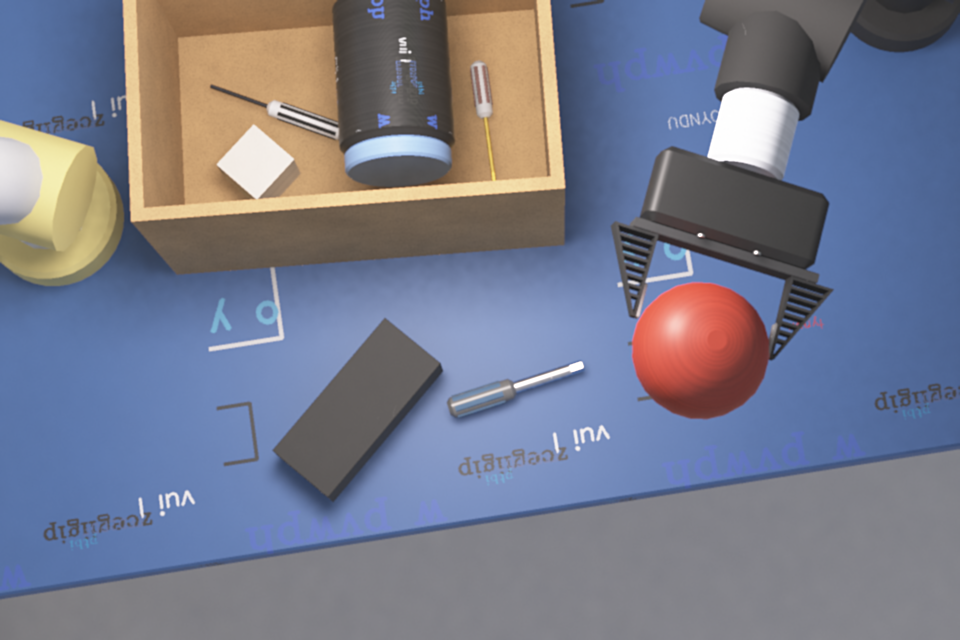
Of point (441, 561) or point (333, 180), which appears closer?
point (333, 180)

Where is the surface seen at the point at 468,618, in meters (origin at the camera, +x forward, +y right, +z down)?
(2.365, -0.014, 0.352)

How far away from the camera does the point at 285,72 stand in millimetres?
1576

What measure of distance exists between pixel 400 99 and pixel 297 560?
1.079 meters

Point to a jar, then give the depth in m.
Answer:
(393,90), 1.416 m

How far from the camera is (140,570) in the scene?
150.8cm

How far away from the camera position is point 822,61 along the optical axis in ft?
3.833

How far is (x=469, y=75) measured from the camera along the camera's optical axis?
1570 mm

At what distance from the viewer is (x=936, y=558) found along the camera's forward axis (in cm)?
235.8

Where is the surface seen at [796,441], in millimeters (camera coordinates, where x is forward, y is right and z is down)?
(1507, 238, 91)

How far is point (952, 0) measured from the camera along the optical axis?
1.441m

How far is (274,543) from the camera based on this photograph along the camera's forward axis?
1.508 m

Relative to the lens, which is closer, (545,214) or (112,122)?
(545,214)

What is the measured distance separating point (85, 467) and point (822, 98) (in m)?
0.634

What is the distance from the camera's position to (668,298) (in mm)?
1125

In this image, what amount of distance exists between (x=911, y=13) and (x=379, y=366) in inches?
19.18

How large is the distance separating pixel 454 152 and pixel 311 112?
116 millimetres
